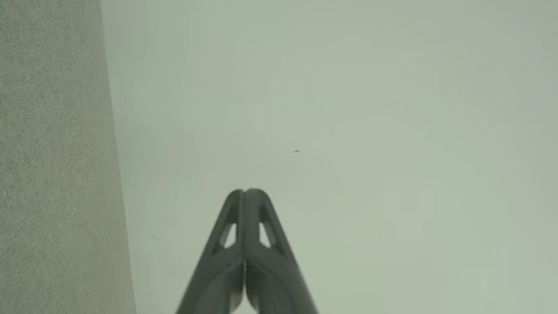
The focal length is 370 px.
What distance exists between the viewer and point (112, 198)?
0.951 feet

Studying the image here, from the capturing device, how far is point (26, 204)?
17.0 cm

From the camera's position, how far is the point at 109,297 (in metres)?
0.291

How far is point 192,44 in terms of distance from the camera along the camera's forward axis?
496mm

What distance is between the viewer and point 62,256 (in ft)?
0.685

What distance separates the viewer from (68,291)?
0.219 m

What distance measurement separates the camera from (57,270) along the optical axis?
0.669 ft

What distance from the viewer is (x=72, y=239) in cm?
22.2

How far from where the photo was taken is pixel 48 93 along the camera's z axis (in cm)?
18.5
